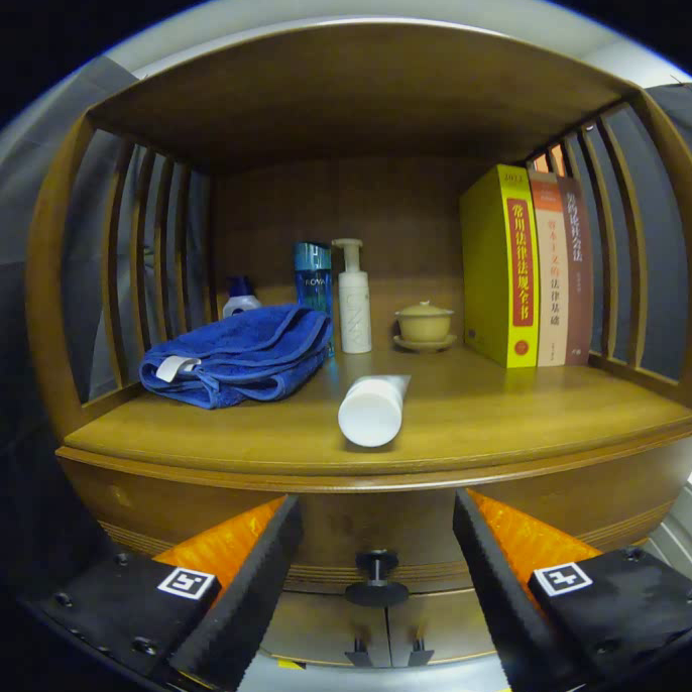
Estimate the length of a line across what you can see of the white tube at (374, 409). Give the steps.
Physical span ≈ 3.4 cm
Edges: (341, 403), (402, 414)
Span in the image = √((402 - 341)² + (414 - 403)²) = 62 px
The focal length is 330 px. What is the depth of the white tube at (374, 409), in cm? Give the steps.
Depth = focal length · physical span / span in the image = 330 · 3.4 / 62 = 18.1 cm
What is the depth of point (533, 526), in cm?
10.5
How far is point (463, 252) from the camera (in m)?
0.483
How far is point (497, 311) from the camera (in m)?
0.379
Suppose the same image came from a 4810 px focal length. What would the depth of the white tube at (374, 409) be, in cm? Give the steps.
Depth = focal length · physical span / span in the image = 4810 · 3.4 / 62 = 263.8 cm
